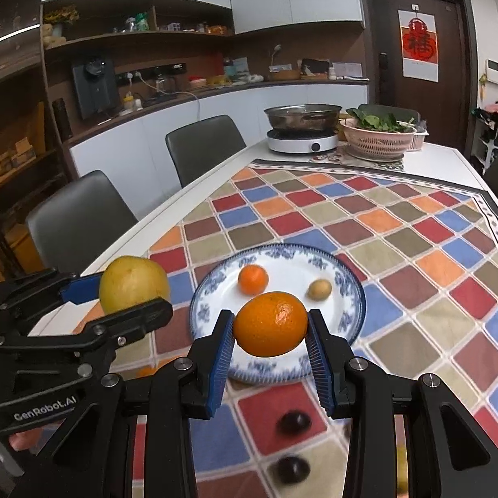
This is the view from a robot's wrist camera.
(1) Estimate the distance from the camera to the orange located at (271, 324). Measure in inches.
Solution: ~4.2 inches
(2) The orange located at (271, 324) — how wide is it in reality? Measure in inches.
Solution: ~1.3 inches
